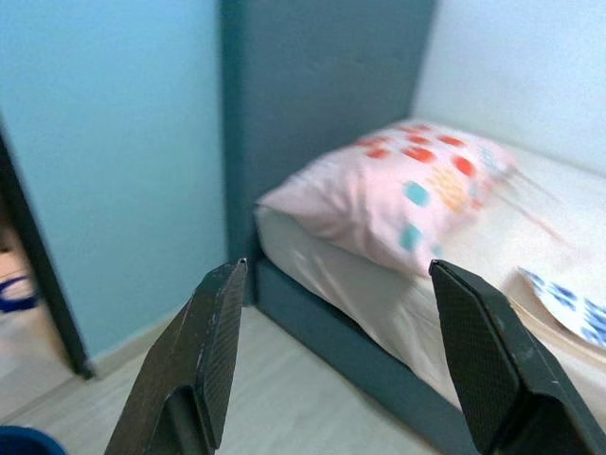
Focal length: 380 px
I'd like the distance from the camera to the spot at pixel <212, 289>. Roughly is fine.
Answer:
Around 90mm
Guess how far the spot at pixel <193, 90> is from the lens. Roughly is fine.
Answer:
Around 840mm
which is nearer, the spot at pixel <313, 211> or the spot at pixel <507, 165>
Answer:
The spot at pixel <313, 211>
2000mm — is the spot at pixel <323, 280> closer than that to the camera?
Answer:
Yes
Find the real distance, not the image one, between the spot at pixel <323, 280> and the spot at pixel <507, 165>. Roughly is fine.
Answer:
Around 617mm
